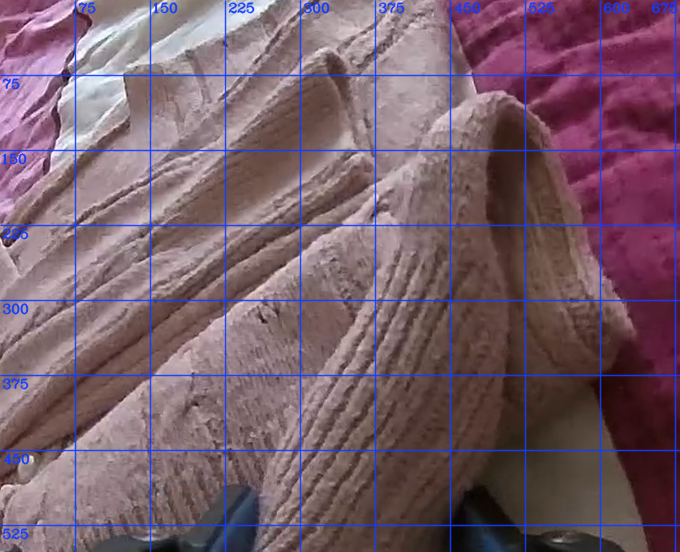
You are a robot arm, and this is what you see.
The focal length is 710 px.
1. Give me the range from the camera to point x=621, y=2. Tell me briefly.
The camera is 22.2 cm from point x=621, y=2.
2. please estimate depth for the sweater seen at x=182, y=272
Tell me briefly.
It's roughly 25.0 cm from the lens.
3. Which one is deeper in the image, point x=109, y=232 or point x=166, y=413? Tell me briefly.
Looks like point x=109, y=232.
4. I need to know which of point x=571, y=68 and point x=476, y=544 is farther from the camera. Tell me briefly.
Point x=571, y=68, it's more distant.
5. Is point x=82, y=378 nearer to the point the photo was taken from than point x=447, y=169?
no
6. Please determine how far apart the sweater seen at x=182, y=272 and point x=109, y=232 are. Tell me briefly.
Estimated: 8.0 cm.
